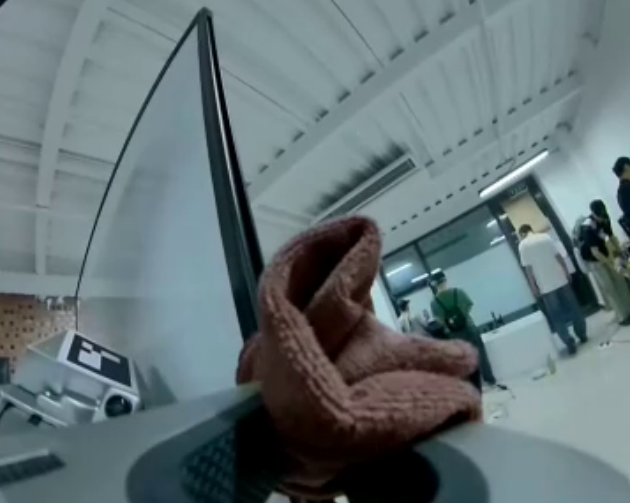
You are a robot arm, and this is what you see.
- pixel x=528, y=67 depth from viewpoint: 6ft
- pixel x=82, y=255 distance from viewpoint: 8ft
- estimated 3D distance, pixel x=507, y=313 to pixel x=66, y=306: 19ft
